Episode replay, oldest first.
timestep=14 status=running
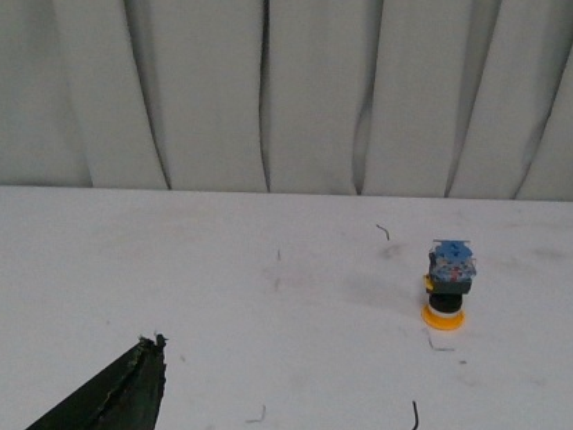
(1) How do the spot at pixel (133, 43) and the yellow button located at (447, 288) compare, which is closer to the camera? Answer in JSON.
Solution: {"estimate": "yellow button located at (447, 288)"}
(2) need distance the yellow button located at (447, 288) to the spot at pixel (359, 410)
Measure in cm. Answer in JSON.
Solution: {"estimate_cm": 12.9}
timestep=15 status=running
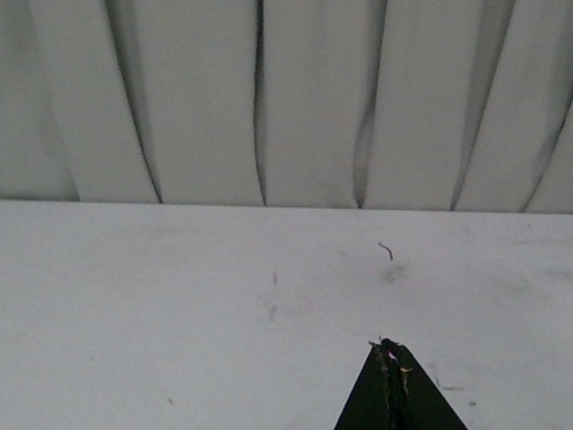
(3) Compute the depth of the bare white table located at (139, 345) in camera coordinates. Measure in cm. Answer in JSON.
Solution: {"estimate_cm": 47.8}
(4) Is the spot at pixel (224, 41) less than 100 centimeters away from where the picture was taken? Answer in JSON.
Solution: {"estimate": true}
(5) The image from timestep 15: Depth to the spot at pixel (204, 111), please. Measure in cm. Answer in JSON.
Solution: {"estimate_cm": 58.5}
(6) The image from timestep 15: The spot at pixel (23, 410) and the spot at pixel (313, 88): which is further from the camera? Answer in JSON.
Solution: {"estimate": "spot at pixel (313, 88)"}
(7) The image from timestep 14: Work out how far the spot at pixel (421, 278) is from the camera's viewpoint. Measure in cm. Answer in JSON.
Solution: {"estimate_cm": 54.9}
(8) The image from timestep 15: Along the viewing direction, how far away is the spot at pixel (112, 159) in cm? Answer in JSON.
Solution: {"estimate_cm": 63.2}
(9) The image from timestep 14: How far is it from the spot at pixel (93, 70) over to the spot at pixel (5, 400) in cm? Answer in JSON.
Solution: {"estimate_cm": 34.4}
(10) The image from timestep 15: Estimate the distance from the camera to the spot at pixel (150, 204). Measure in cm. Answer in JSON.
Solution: {"estimate_cm": 67.9}
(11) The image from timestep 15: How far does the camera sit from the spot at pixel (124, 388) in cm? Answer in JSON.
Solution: {"estimate_cm": 43.7}
